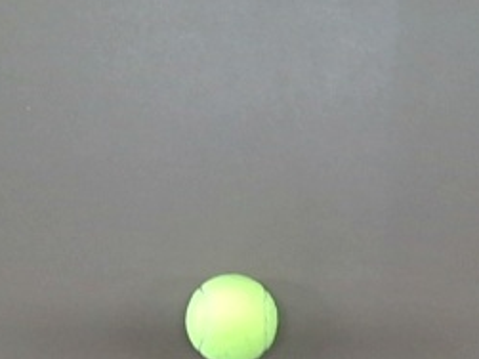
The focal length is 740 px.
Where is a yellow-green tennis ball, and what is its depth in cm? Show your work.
Location: (233, 310)
Edges: (186, 319), (277, 319)
Apparent span = 277 - 186 = 91 px
Physical span ≈ 6.5 cm
Distance = focal length * physical span / apparent span = 740 * 6.5 / 91 = 52.9 cm
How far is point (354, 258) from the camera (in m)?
0.559
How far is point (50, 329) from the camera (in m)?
0.575
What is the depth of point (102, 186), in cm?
55.6
